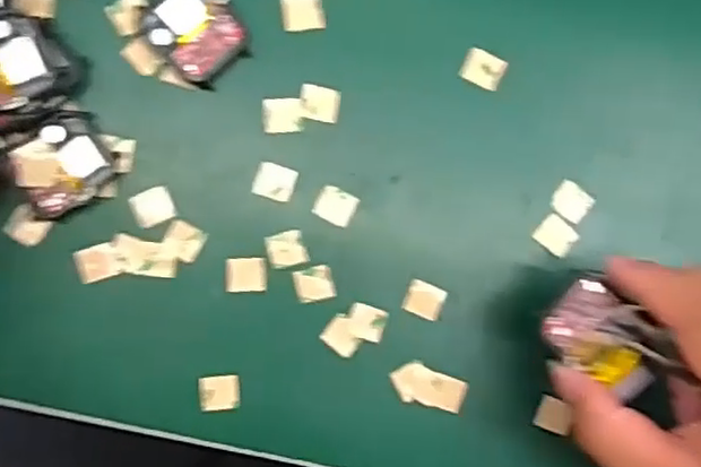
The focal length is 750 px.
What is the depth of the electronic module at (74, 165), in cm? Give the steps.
Edges: (22, 188), (103, 140)
True size ≈ 4.2 cm
Size in pixels = √((103 − 22)² + (188 − 140)²) = 94 px
Depth = focal length × true size ÷ size in pixels = 750 × 4.2 ÷ 94 = 33.5 cm
